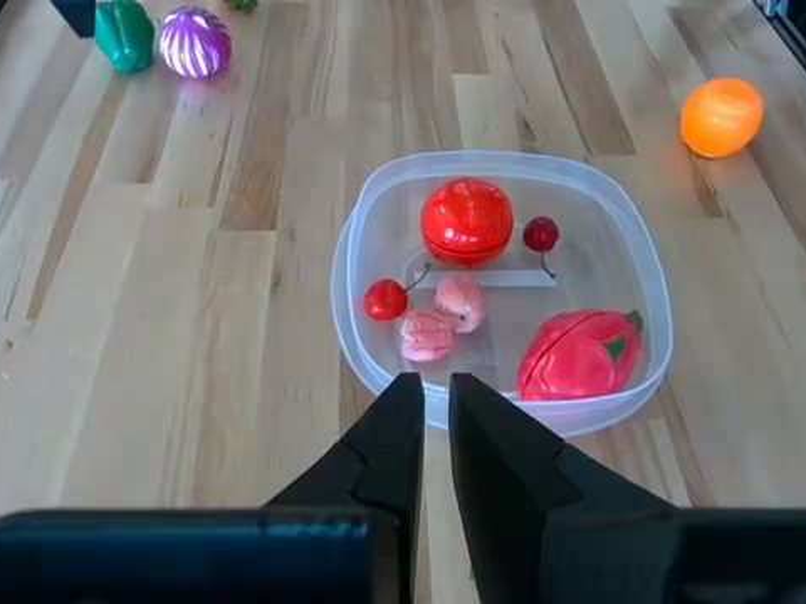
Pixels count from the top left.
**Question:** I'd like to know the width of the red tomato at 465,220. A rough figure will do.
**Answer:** Roughly 5cm.

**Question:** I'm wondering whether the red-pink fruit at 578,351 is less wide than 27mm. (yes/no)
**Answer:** no

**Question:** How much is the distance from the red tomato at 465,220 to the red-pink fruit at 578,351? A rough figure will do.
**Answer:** Close to 9cm.

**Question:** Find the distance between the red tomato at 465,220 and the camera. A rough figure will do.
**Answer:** 30cm, roughly.

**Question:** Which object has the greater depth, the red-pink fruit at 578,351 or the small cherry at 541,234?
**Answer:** It would be the small cherry.

